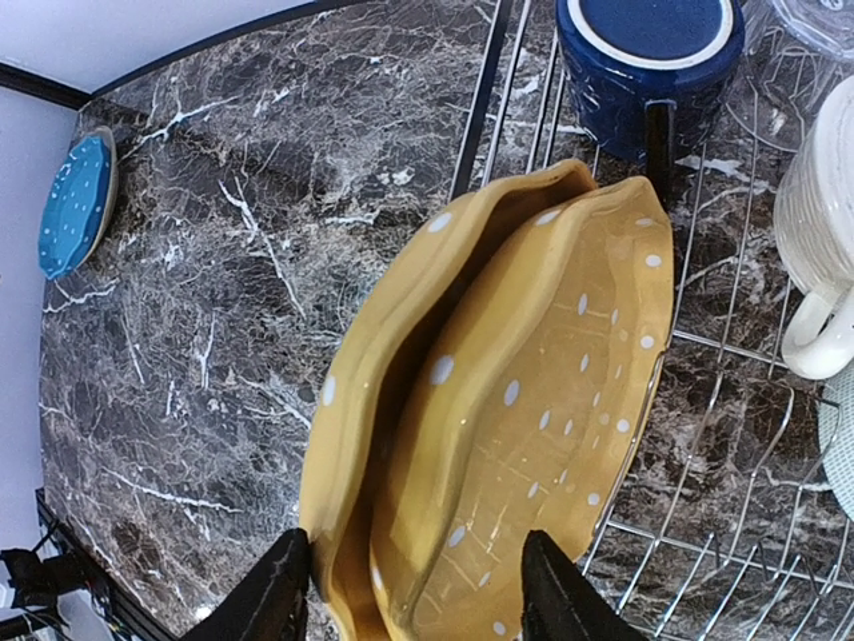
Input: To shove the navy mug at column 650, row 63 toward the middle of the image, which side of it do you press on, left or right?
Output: right
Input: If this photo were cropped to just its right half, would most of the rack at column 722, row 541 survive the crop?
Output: yes
